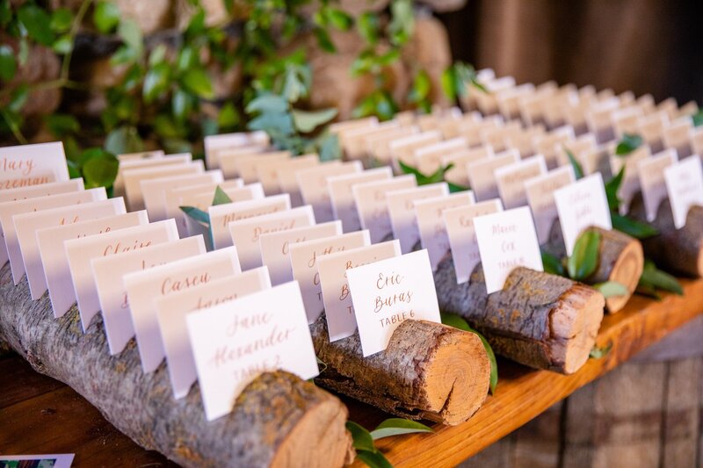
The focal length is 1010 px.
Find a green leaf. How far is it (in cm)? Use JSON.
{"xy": [398, 428], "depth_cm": 68.1}
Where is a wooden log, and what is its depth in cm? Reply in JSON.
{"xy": [410, 370], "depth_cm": 66.5}
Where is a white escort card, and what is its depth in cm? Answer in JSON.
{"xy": [249, 344], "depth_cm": 61.8}
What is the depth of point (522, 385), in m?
0.78
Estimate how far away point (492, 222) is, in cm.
77.6
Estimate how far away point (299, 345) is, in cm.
63.8
